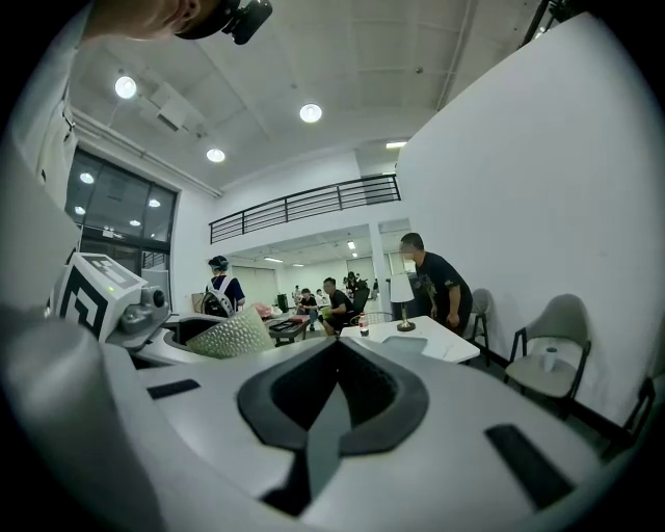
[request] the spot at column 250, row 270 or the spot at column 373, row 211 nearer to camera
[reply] The spot at column 373, row 211
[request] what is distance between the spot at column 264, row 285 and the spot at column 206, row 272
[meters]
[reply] 3.58 m
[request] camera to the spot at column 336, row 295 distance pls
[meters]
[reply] 2.46 m
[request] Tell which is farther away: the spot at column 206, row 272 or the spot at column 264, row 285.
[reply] The spot at column 264, row 285
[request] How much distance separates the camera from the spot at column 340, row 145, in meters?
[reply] 4.01 m
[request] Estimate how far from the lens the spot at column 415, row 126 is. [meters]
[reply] 3.60 m
